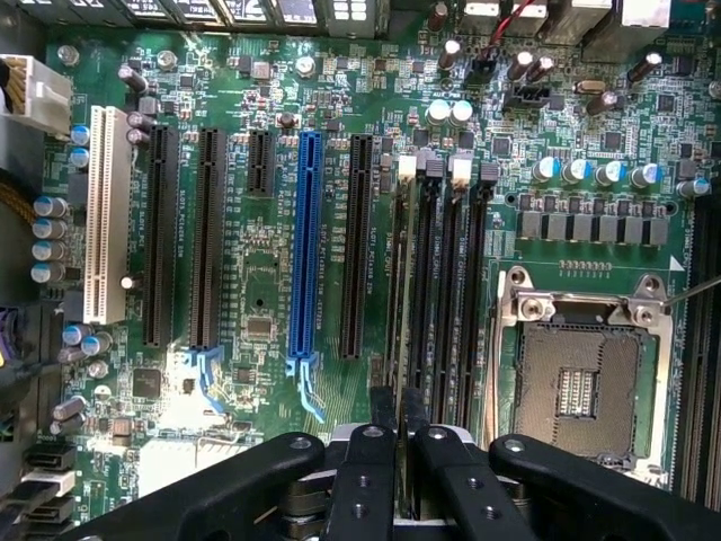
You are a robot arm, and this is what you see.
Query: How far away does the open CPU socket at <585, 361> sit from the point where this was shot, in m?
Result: 0.183 meters
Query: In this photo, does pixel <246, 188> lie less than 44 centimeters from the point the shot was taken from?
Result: yep
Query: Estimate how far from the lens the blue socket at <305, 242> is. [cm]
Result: 17.9 centimeters
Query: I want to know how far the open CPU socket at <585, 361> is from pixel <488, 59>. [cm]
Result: 12.6 centimeters
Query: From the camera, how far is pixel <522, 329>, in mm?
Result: 184 millimeters
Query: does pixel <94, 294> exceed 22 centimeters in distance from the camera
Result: nope
